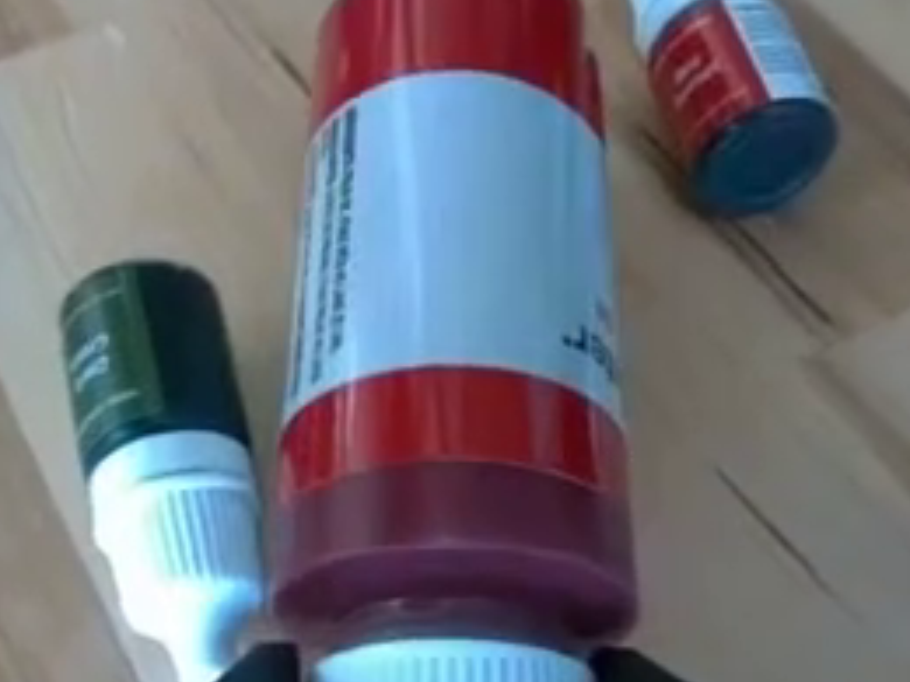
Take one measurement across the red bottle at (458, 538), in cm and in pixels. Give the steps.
Physical span ≈ 3.1 cm
Edge pixels: (274, 552), (627, 527)
Apparent span = √((627 − 274)² + (552 − 527)²) = 354 px
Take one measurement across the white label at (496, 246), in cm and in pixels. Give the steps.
Physical span ≈ 3.0 cm
Edge pixels: (302, 246), (607, 246)
Apparent span = 607 − 302 = 305 px
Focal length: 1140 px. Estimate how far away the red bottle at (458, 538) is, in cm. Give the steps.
Distance from the camera = focal length × physical span / apparent span = 1140 × 3.1 / 354 = 10.0 cm
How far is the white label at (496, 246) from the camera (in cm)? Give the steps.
Distance from the camera = focal length × physical span / apparent span = 1140 × 3.0 / 305 = 11.2 cm
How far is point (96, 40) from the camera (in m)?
0.17
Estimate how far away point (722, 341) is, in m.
0.14
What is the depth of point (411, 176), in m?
0.11
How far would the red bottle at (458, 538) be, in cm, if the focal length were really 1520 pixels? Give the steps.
Distance from the camera = focal length × physical span / apparent span = 1520 × 3.1 / 354 = 13.3 cm
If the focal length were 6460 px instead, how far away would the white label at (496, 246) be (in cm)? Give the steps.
Distance from the camera = focal length × physical span / apparent span = 6460 × 3.0 / 305 = 63.5 cm
